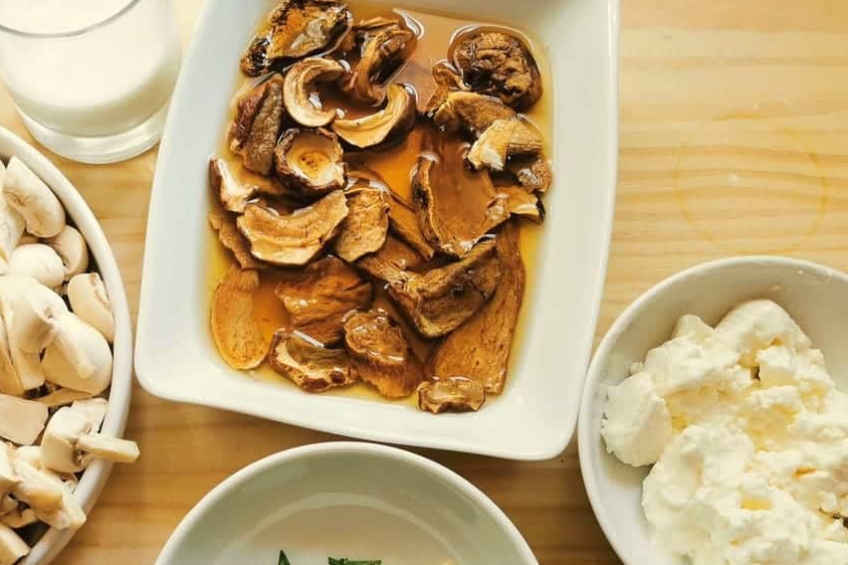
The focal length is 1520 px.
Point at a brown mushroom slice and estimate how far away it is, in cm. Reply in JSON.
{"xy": [488, 325], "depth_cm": 49.0}
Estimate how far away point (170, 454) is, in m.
0.493
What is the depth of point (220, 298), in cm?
49.2
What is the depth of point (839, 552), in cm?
45.8
